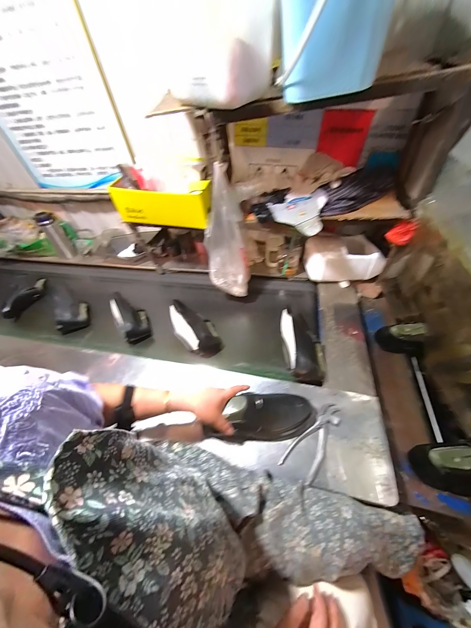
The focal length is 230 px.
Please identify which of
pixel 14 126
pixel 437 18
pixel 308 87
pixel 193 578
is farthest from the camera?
pixel 14 126

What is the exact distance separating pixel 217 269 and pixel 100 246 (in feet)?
2.426

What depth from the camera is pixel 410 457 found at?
1.784ft

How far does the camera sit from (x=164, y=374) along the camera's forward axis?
2.330 feet

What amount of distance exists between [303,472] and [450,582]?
623mm

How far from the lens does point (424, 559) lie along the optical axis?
2.170ft

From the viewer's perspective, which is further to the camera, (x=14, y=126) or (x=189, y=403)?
(x=14, y=126)

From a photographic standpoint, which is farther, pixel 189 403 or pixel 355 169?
pixel 355 169

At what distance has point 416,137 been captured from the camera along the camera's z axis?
2.257ft

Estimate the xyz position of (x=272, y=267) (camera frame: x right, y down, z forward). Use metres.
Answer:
(0.166, -0.209, 1.014)

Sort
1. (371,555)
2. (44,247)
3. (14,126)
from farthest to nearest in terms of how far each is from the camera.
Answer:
(44,247) > (14,126) > (371,555)

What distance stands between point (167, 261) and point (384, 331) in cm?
98.0

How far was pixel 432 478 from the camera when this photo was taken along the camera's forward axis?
1.668ft

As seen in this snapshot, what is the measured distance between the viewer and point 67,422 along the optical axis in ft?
0.710

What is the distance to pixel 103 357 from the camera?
738 mm

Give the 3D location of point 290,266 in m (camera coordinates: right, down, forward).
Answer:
(0.227, -0.197, 0.941)

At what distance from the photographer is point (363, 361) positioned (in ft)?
2.215

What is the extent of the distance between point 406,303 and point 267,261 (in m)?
0.573

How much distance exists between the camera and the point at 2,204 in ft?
4.115

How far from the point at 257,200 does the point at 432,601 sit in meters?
1.288

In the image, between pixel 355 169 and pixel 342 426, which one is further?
pixel 355 169

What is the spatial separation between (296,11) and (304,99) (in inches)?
5.03

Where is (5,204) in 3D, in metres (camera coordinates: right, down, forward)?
(-1.265, -0.602, 1.249)
